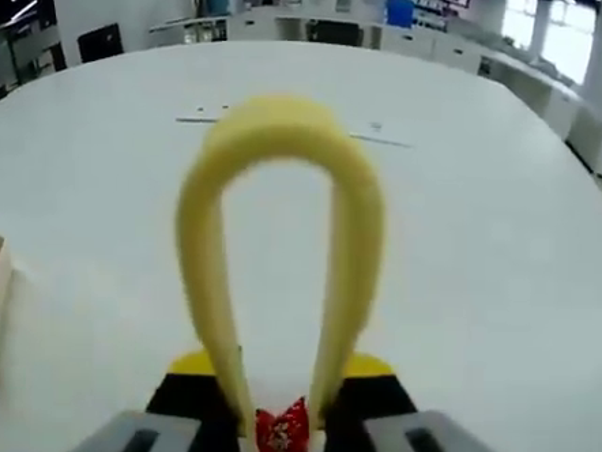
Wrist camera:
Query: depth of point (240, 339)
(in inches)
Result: Point (240, 339) sits about 5.9 in away.
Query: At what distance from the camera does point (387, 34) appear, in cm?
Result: Maybe 165.2 cm.
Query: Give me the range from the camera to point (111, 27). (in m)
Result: It's 1.653 m away.
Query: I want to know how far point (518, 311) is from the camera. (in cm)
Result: 16.1 cm or so.
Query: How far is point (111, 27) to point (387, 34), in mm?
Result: 2310 mm or so.
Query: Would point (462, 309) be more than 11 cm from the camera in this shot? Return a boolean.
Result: true
